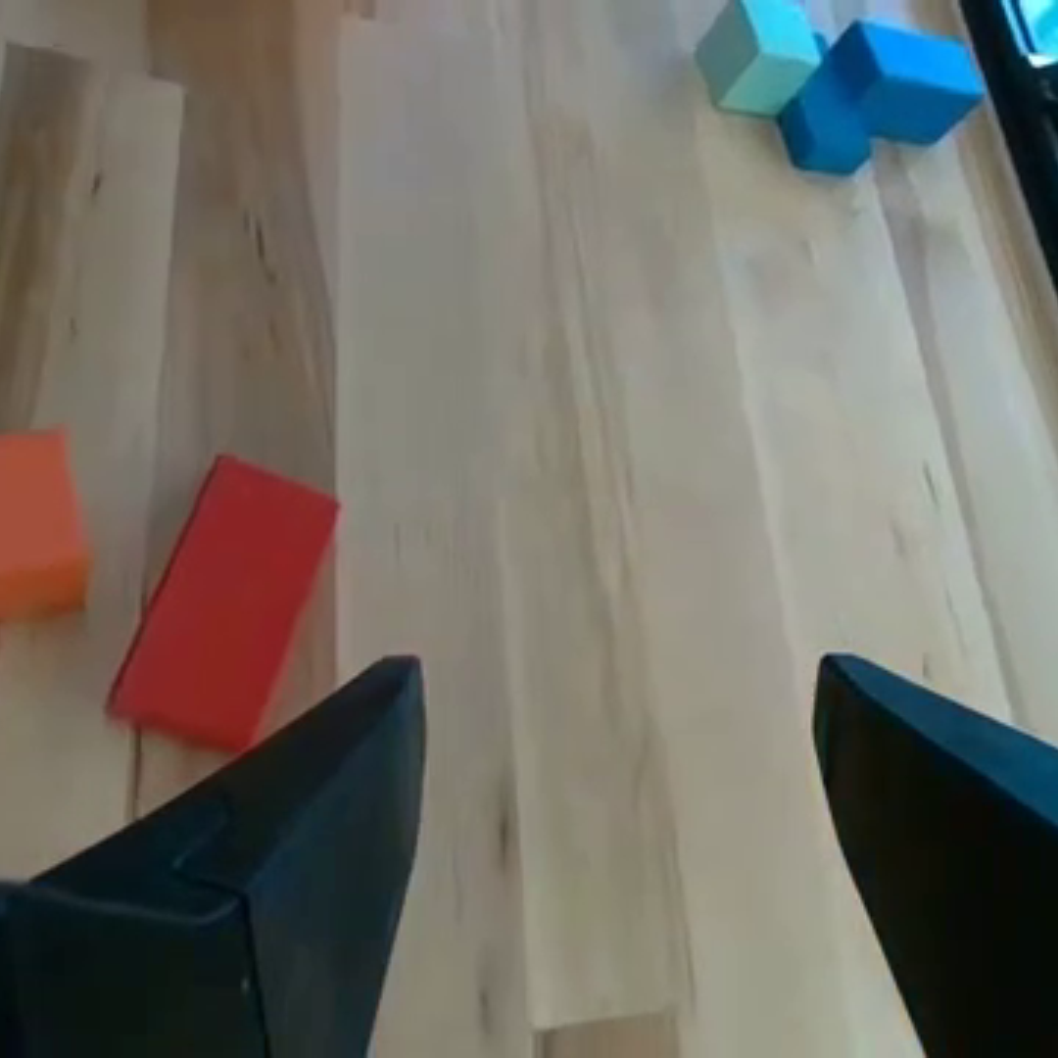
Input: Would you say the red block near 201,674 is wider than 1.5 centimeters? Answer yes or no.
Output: yes
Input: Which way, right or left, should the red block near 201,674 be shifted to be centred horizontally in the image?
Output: right
